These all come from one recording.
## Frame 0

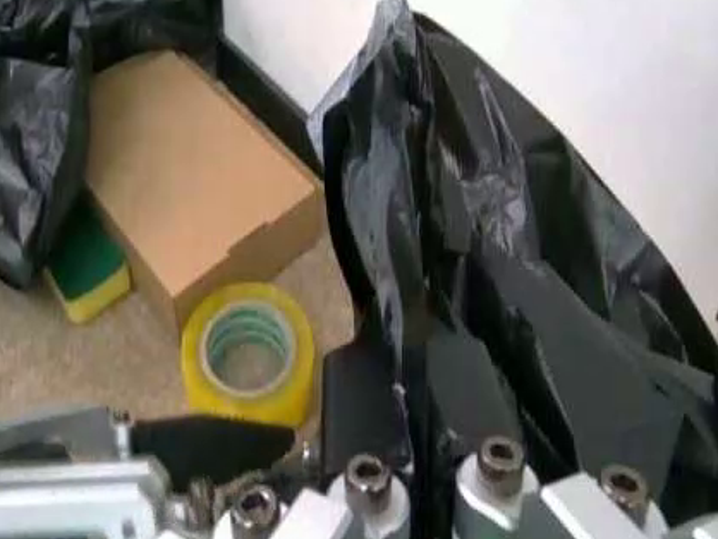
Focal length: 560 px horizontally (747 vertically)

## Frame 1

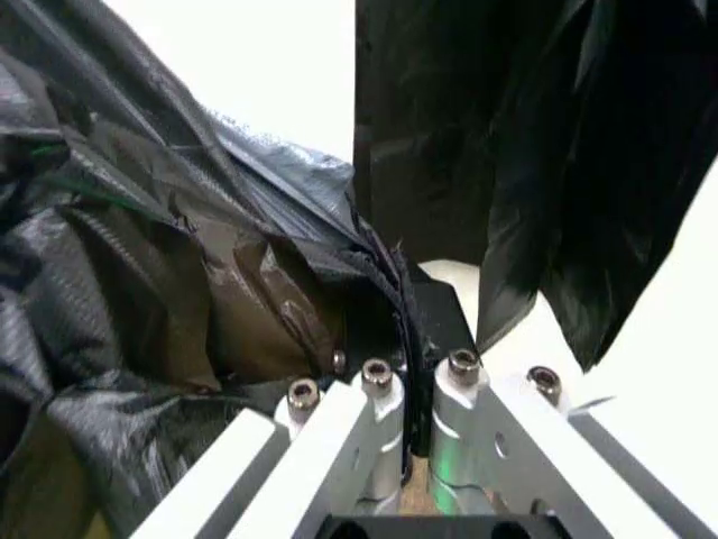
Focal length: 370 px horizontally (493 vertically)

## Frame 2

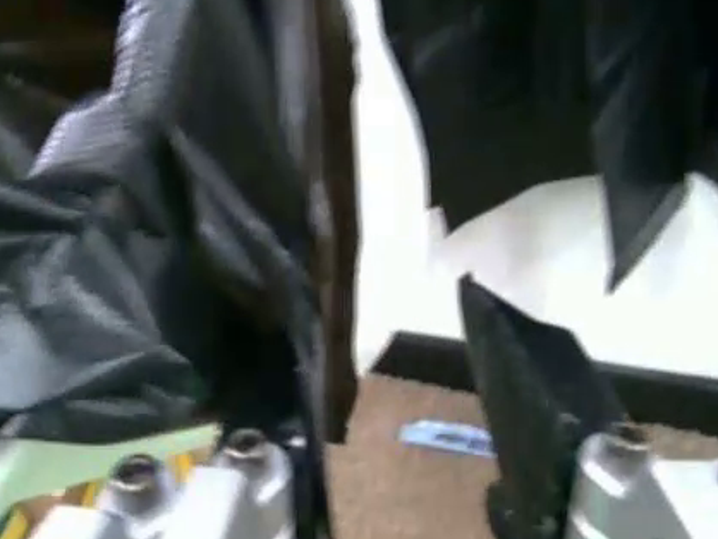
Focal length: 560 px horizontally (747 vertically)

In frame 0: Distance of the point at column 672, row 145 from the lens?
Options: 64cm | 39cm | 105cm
39cm
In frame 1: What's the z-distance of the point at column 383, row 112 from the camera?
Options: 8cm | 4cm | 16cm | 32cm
32cm
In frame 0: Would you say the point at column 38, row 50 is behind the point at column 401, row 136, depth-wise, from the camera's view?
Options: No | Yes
Yes
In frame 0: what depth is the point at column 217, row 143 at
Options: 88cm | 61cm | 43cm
61cm
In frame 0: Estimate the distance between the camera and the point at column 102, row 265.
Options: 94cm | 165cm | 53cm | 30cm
53cm
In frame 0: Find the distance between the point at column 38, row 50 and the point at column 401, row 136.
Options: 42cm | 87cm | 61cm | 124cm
61cm
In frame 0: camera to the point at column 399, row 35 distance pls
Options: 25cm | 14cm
14cm
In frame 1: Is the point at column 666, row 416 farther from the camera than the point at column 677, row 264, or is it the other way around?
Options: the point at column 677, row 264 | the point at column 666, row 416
the point at column 666, row 416
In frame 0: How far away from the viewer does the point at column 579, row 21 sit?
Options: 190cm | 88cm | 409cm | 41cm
41cm
